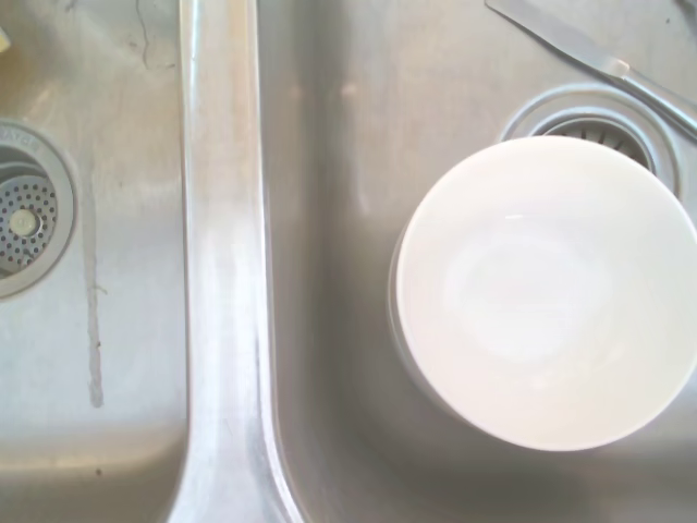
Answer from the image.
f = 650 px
> Estimate how far from the lens the spot at pixel (206, 286) is. In inches, please. Return JSON.
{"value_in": 9.0}
> Estimate, in the real 3D scene, the distance from the spot at pixel (245, 246) to the spot at pixel (671, 332). In inches, please. Return JSON.
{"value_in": 8.0}
> What distance separates the spot at pixel (166, 155) from the divider at (223, 271)? In inches, please. Return JSON.
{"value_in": 9.2}
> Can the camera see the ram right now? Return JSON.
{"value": false}
